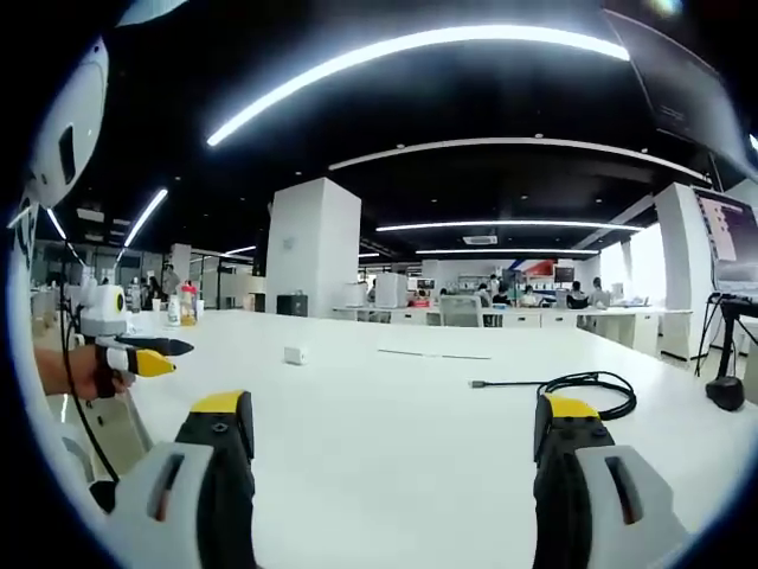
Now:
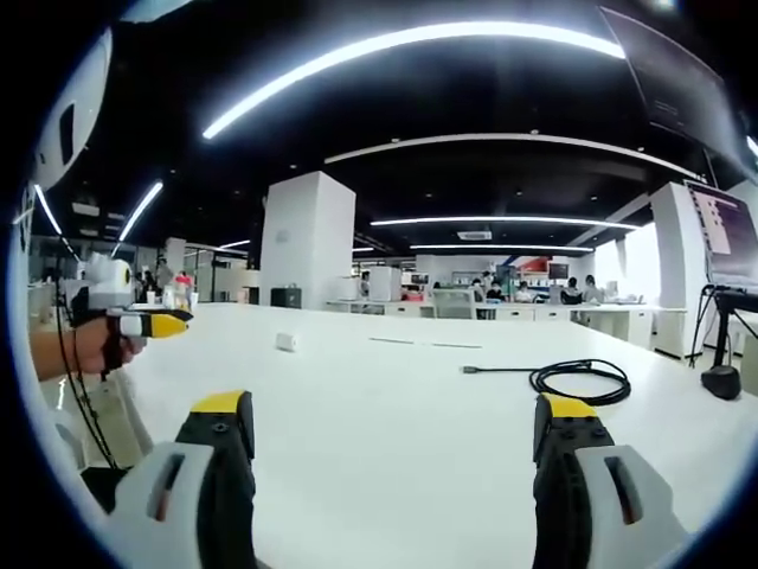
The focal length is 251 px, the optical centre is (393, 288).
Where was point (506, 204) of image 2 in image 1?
[511, 208]
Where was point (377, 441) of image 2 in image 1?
[388, 462]
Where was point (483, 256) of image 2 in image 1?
[489, 260]
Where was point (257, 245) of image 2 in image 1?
[263, 252]
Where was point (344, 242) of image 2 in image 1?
[349, 248]
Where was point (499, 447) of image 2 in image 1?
[507, 466]
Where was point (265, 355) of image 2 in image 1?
[272, 367]
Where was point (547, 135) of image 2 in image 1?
[552, 139]
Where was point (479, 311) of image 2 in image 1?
[485, 316]
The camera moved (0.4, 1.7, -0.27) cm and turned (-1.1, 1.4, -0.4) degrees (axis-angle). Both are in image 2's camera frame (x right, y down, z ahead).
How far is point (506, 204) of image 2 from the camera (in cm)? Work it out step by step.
In image 1: (511, 208)
Lens distortion: too large to triangulate
Estimated depth ≈ 424.7 cm
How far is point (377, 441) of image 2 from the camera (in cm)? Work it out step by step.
In image 1: (388, 462)
Lens distortion: too large to triangulate
Estimated depth ≈ 18.8 cm
